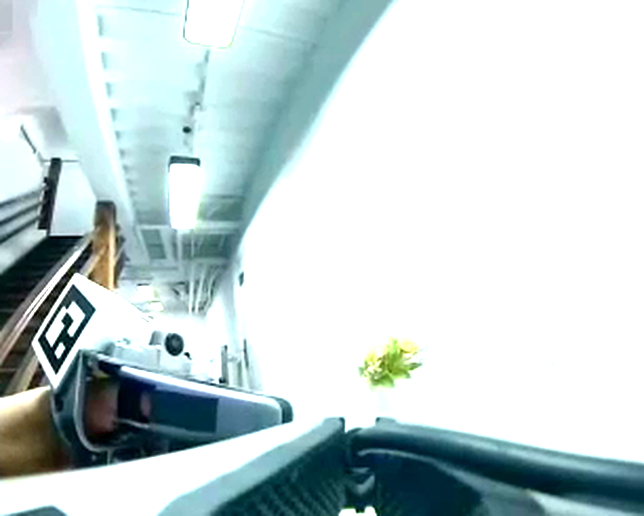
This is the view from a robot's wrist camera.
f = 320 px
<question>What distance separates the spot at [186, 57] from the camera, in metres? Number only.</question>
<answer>1.55</answer>
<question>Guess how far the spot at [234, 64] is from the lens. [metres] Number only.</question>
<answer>1.65</answer>
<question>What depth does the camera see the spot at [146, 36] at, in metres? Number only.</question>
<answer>1.36</answer>
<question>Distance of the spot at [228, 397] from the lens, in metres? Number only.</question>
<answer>0.17</answer>
